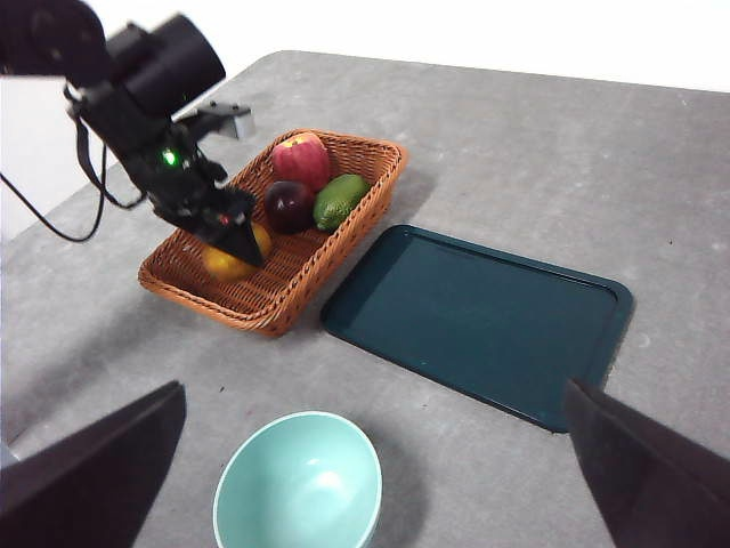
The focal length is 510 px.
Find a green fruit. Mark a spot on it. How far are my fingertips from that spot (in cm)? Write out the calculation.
Where the fingertips would meet: pixel (378, 396), depth ≈ 12.3 cm
Green fruit: pixel (340, 196), depth ≈ 56.6 cm
Ahead = object depth − fingertip depth = 56.6 − 12.3 = 44.3 cm
Right of the fingertips ≈ -3.8 cm
Down from the fingertips ≈ -11.3 cm
Total distance = √(ahead² + right² + down²) = √(44.3² + (-3.8)² + (-11.3)²) = 45.9 cm
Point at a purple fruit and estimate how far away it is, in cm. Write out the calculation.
Pixel: (290, 199)
Edges: (289, 182), (289, 233)
Apparent size = 233 − 182 = 51 px
Real size ≈ 5.9 cm
Distance from the camera = focal length × real size / apparent size = 510 × 5.9 / 51 = 59.0 cm
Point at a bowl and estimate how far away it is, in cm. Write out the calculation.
Pixel: (300, 485)
Edges: (220, 479), (381, 479)
Apparent size = 381 − 220 = 161 px
Real size ≈ 11.7 cm
Distance from the camera = focal length × real size / apparent size = 510 × 11.7 / 161 = 37.1 cm
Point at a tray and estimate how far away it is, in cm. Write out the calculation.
Pixel: (500, 325)
Edges: (361, 260), (607, 366)
Apparent size = √((607 − 361)² + (366 − 260)²) = 268 px
Real size ≈ 26.5 cm
Distance from the camera = focal length × real size / apparent size = 510 × 26.5 / 268 = 50.4 cm
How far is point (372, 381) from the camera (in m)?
0.47
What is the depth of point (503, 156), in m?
0.65
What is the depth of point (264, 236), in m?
0.59
